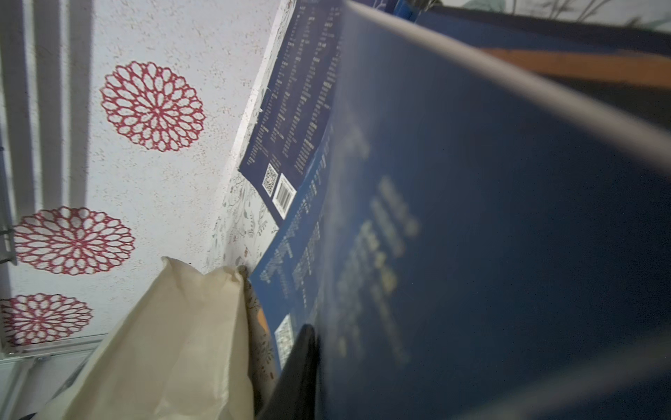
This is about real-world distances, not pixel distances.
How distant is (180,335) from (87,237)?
490 mm

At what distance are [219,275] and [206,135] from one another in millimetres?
335

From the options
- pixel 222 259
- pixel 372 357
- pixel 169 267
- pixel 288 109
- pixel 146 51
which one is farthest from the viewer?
pixel 222 259

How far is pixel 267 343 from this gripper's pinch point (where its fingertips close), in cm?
26.5

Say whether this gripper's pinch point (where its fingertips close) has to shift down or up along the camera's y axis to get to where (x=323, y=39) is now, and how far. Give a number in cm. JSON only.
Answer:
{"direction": "up", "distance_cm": 18.0}

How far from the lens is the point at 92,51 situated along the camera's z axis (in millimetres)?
400

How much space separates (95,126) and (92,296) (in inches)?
18.93

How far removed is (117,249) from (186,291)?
44.0 cm

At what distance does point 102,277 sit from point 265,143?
71.9 centimetres

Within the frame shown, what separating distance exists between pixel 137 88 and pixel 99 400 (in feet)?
1.559

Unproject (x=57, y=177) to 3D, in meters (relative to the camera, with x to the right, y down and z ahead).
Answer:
(-0.562, -0.052, 0.476)

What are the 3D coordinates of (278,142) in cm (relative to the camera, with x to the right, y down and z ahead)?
(-5.5, -6.0, 23.7)

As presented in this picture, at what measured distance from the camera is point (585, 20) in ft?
0.359

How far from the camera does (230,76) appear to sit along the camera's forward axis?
508mm

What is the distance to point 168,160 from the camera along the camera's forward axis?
55.1 cm

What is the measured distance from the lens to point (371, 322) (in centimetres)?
8.4

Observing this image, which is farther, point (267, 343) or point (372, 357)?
point (267, 343)

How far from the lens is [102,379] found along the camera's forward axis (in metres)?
0.232

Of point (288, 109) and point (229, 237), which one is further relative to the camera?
point (229, 237)

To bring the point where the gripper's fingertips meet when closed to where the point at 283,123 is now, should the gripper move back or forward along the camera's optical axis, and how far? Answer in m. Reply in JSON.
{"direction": "forward", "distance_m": 0.136}

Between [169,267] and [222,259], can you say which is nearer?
[169,267]

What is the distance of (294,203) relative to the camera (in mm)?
195

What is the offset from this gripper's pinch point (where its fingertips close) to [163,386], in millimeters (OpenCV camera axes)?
(-177, 125, 150)

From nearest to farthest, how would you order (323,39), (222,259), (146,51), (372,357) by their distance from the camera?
(372,357), (323,39), (146,51), (222,259)

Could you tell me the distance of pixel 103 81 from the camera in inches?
16.78

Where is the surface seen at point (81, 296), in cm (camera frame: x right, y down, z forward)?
(-68.9, 23.1, 64.1)

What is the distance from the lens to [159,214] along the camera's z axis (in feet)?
2.020
